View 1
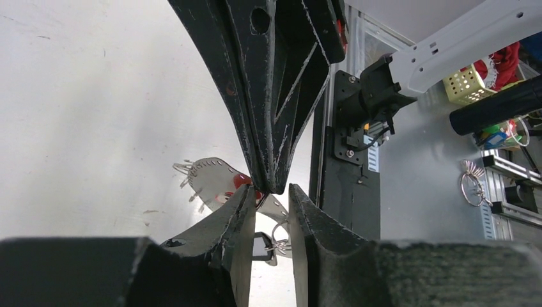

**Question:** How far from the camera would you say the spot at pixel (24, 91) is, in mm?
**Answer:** I'd estimate 331 mm.

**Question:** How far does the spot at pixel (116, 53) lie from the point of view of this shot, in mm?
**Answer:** 392 mm from the camera.

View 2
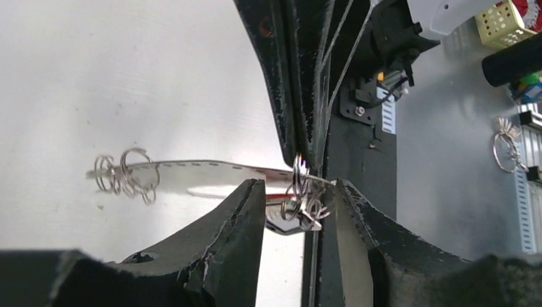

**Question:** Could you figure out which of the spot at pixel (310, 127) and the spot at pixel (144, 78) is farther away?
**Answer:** The spot at pixel (144, 78) lies farther out.

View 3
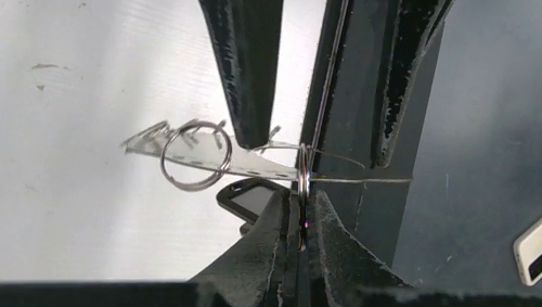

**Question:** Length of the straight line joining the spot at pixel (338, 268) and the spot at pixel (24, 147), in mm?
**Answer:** Somewhere around 355 mm.

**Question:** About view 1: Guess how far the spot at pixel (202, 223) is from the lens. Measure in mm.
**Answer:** Estimated at 91 mm.

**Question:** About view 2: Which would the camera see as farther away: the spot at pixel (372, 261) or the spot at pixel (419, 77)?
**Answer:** The spot at pixel (419, 77), by depth.

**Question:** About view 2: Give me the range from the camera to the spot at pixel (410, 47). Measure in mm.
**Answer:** About 467 mm from the camera.

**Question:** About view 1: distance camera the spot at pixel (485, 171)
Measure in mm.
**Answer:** About 715 mm from the camera.

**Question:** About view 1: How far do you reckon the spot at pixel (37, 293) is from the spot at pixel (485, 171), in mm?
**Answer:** About 897 mm apart.

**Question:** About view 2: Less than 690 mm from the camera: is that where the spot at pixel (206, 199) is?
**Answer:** Yes

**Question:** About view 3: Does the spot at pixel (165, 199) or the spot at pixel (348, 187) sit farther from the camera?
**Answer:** The spot at pixel (348, 187) is further.

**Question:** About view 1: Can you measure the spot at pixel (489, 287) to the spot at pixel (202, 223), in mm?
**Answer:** I'd say 77 mm.

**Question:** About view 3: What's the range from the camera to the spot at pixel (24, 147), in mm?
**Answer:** I'd estimate 376 mm.

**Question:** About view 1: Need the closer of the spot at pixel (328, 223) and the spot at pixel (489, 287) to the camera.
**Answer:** the spot at pixel (489, 287)

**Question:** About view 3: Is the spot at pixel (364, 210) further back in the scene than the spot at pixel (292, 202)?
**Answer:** Yes

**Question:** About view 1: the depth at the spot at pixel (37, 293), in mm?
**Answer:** The spot at pixel (37, 293) sits about 30 mm away.

